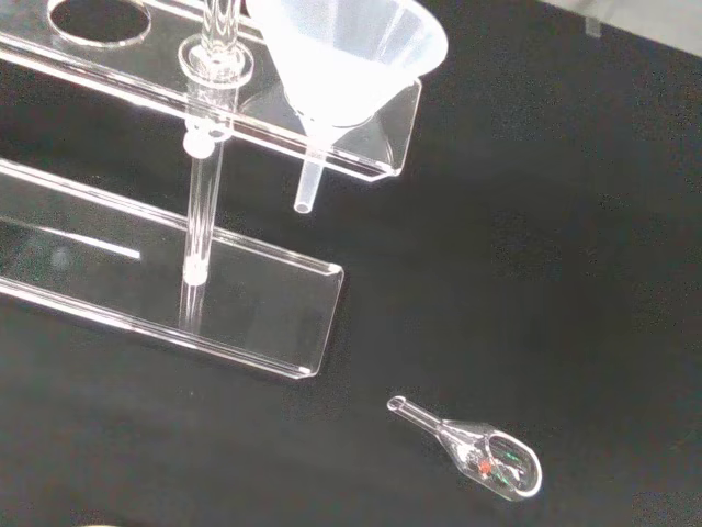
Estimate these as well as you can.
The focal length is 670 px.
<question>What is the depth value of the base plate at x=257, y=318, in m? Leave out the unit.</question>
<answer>0.462</answer>
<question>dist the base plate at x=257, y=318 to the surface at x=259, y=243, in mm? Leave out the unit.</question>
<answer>67</answer>
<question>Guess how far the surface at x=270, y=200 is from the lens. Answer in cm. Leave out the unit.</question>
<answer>53.0</answer>
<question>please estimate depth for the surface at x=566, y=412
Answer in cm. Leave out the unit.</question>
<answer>48.1</answer>
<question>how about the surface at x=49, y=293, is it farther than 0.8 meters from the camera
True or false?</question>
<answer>False.</answer>
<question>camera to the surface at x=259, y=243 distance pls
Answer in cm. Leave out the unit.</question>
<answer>50.2</answer>
